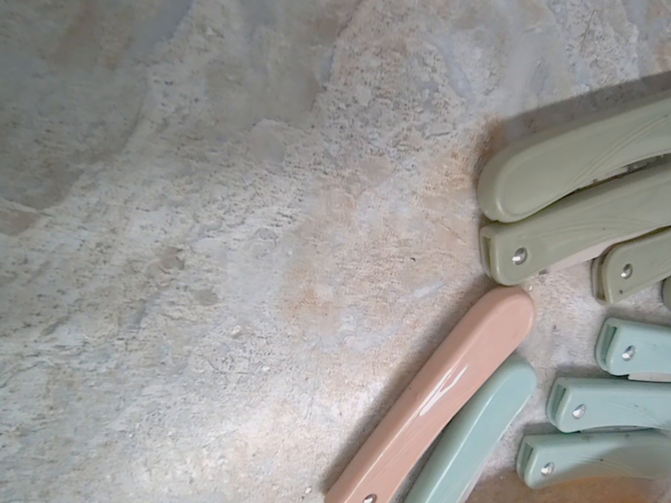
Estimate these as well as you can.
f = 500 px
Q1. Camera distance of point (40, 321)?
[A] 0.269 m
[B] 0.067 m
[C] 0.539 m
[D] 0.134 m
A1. D

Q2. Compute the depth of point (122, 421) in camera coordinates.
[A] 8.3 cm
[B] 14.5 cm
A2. B

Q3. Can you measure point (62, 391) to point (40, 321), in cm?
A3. 1.9 cm

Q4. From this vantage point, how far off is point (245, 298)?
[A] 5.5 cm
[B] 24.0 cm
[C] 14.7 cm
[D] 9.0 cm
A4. C

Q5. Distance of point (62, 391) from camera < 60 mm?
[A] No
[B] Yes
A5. A

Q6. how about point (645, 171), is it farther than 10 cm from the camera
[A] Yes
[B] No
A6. A

